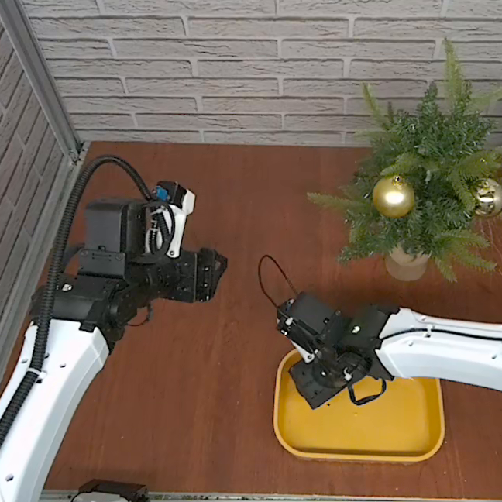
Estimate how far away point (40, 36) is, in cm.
105.6
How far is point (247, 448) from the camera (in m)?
0.836
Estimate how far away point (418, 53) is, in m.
1.090
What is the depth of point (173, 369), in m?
0.921
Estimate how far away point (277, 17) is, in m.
1.035
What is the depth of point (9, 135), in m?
1.022
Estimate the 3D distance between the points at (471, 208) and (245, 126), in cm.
61.5
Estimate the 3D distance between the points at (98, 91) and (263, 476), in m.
0.805
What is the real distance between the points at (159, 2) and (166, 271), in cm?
56.5
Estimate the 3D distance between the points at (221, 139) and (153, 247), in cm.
61.1
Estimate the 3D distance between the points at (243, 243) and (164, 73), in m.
0.383
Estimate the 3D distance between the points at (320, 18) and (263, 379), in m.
0.644
